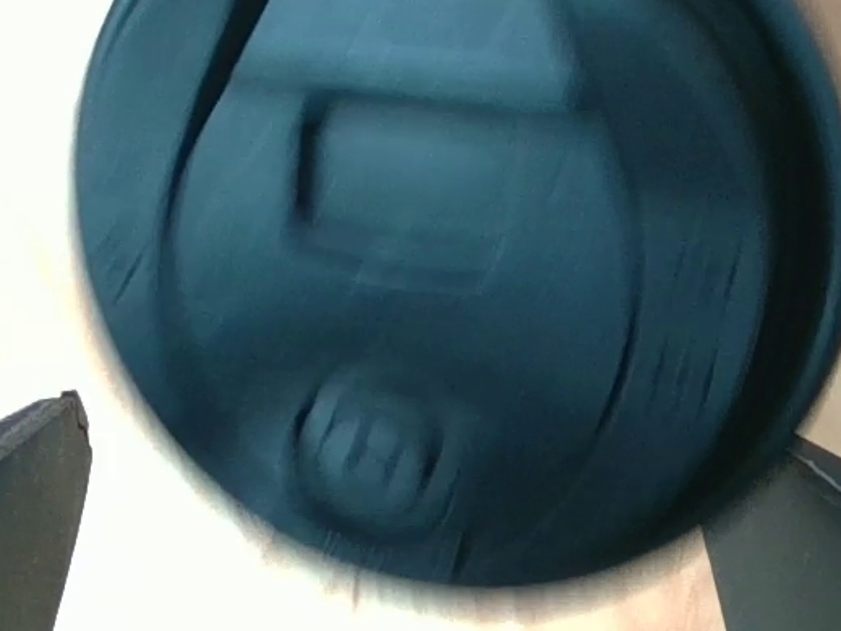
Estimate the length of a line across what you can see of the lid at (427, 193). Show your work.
Physical size ~ 7.3 cm
Endpoints: (115, 6), (745, 384)
Size in pixels = sqrt((745 - 115)**2 + (384 - 6)**2) = 735 px
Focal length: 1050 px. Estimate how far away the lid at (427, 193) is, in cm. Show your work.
Distance = focal length * physical size / size in pixels = 1050 * 7.3 / 735 = 10.4 cm
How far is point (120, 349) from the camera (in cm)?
11.5
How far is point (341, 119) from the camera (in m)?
0.102
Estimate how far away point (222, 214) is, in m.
0.108
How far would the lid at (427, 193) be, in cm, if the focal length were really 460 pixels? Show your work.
Distance = focal length * physical size / size in pixels = 460 * 7.3 / 735 = 4.6 cm
